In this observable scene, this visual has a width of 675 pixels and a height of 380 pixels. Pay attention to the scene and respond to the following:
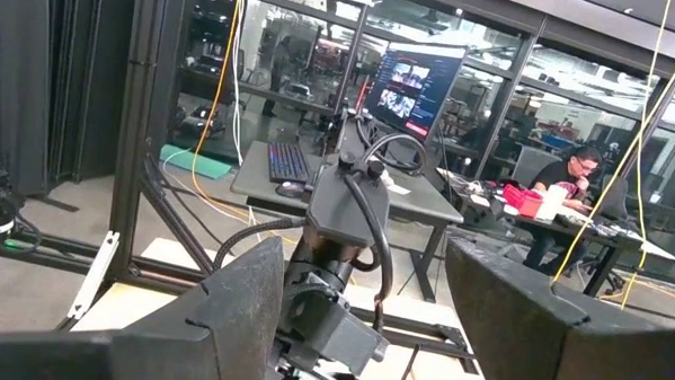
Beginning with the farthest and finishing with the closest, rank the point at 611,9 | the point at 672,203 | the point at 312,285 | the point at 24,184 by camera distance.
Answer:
the point at 672,203, the point at 611,9, the point at 24,184, the point at 312,285

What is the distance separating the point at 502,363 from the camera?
7.8 centimetres

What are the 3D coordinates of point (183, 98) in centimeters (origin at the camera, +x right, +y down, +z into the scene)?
(-151.2, -89.4, 354.4)

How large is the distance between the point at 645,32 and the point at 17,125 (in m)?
4.987

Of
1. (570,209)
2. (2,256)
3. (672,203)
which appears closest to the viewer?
(2,256)

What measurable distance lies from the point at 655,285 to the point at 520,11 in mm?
3463

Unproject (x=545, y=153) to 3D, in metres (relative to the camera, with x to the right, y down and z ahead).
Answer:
(1.939, -0.336, 3.386)

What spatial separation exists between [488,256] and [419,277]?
288.6 centimetres

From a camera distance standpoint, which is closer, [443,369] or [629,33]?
[443,369]

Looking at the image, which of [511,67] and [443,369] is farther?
[511,67]

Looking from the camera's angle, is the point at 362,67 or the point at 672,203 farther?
the point at 672,203

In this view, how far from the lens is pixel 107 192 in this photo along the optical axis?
2722mm

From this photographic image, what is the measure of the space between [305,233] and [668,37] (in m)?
4.570

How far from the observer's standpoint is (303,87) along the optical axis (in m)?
3.663

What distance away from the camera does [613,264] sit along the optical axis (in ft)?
9.425

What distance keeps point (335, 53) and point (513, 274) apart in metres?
3.750

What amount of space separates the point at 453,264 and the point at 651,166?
528.8 cm

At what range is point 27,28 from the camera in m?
1.968

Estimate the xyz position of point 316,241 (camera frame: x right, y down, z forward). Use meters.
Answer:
(-0.017, 0.041, 0.287)

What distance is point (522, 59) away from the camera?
3566 mm

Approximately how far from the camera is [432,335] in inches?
32.75

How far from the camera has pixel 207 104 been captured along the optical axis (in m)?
3.563

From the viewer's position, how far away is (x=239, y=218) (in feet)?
9.702
